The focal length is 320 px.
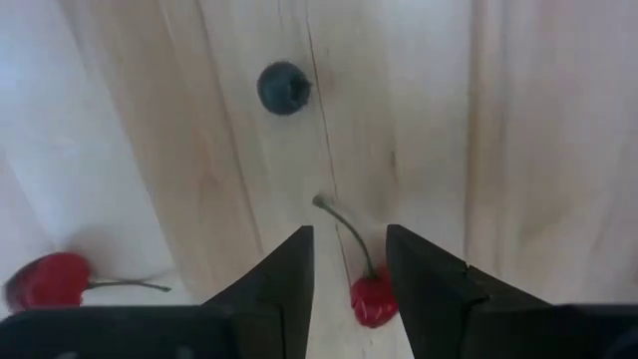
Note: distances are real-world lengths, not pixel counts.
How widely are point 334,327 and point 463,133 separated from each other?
94 millimetres

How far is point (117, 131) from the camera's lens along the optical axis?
0.106 m

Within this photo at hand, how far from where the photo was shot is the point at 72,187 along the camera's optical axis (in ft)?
0.373

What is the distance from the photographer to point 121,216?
118 mm

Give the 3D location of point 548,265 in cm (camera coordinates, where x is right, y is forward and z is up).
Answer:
(9.0, 12.7, -3.3)

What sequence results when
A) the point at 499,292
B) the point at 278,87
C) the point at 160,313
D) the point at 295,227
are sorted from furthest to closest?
the point at 295,227 > the point at 278,87 > the point at 499,292 > the point at 160,313

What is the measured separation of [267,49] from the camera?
9.7cm

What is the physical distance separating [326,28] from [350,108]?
0.081ft

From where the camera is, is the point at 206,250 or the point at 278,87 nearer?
the point at 278,87

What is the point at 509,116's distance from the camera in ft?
0.343

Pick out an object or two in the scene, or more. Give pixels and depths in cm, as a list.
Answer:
- cherry (372, 297): 11.7 cm

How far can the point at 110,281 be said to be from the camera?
0.423 ft

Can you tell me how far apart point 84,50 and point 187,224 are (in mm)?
64

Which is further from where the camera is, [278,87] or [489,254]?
[489,254]

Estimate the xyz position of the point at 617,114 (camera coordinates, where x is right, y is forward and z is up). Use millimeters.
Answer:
(97, 104, 22)

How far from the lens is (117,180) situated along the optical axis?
0.370ft

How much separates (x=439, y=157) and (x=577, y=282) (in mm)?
83

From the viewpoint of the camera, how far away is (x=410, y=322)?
8.6 centimetres
